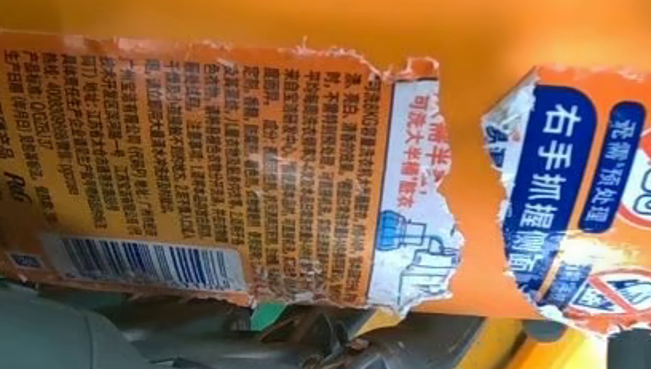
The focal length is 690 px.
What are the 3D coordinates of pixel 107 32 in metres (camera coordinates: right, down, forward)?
(-0.029, -0.020, 0.092)

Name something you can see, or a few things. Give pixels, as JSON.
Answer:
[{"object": "back label", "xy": [179, 173]}]

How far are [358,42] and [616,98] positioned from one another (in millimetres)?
35

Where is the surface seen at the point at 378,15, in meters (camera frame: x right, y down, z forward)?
(0.007, -0.022, 0.090)

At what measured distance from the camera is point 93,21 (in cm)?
9.1

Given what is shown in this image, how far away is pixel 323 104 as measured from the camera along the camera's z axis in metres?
0.094

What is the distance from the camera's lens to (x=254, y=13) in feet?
0.296

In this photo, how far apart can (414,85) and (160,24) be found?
0.035m

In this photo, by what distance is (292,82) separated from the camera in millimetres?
93

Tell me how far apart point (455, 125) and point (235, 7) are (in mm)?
34

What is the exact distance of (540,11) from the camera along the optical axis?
90mm

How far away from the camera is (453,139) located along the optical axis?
0.097 metres

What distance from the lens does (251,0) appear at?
90 mm

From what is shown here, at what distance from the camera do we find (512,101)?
0.093m
